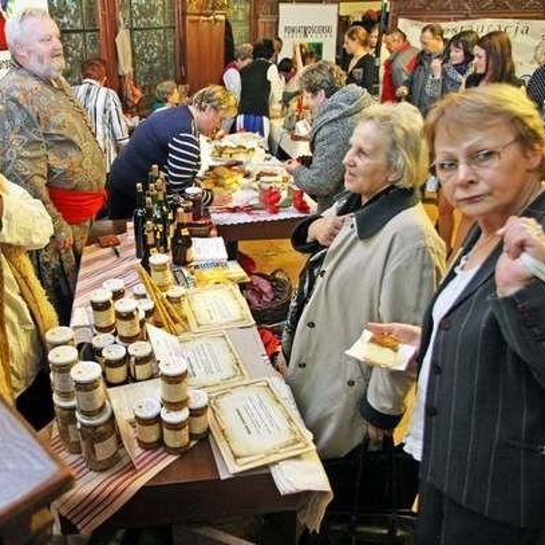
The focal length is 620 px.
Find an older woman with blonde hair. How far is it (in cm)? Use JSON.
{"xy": [362, 283], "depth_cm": 149.9}
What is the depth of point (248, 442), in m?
1.309
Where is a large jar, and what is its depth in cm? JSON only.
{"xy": [99, 439], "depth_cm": 123.4}
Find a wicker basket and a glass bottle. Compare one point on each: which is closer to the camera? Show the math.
Wicker basket: at (279, 300), depth ≈ 244.7 cm
Glass bottle: at (139, 221), depth ≈ 214.4 cm
Comparison: 214.4 < 244.7
Closer to the camera: glass bottle
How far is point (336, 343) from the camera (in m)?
1.566
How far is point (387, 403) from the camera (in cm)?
143.7
